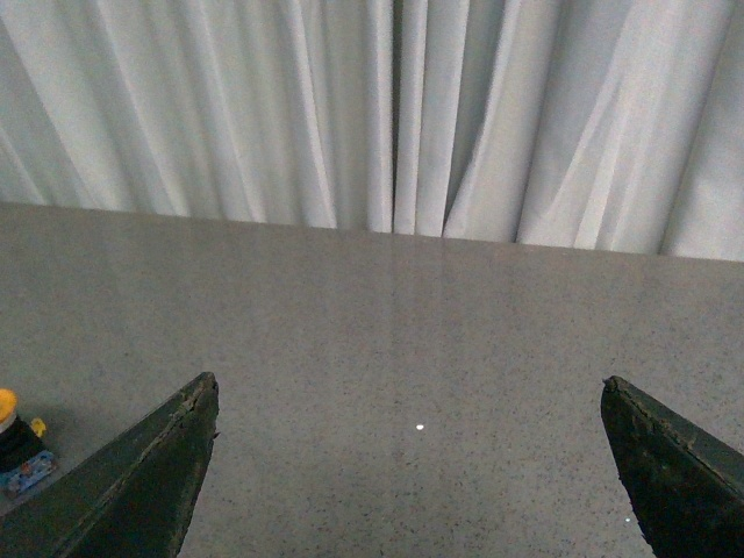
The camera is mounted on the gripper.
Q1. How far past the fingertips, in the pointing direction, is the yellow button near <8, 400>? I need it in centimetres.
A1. 16.6

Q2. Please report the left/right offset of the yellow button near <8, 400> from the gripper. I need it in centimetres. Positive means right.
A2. -26.9

